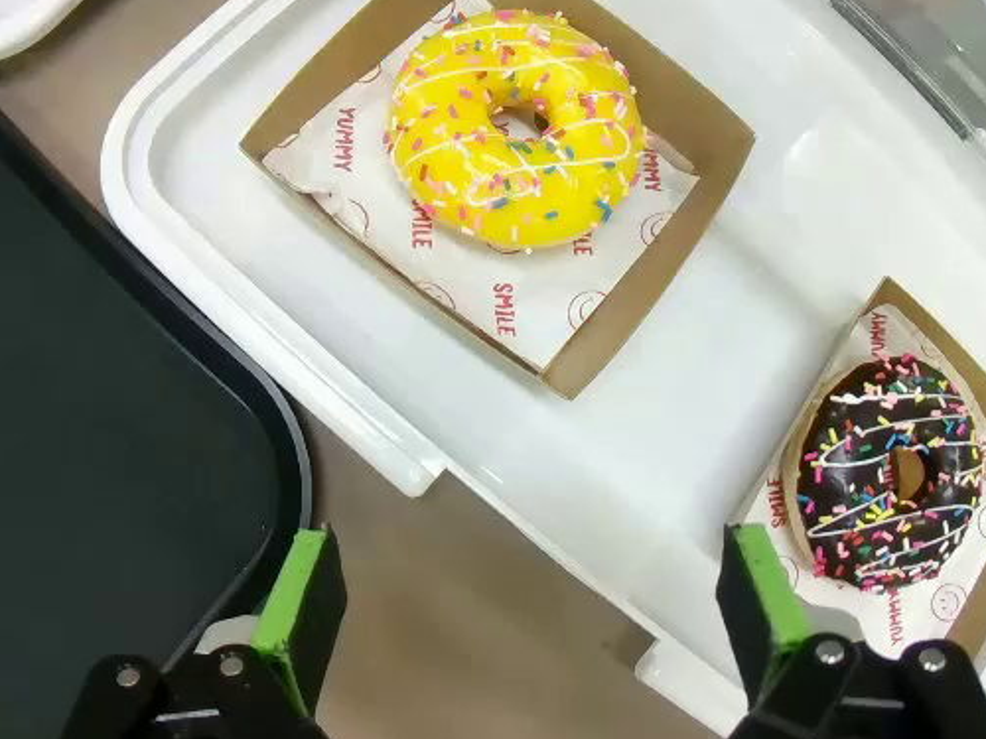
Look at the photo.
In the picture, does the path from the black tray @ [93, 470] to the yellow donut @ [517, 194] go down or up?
up
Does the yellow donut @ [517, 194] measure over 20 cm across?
no
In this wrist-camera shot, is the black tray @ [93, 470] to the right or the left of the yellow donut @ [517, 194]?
left
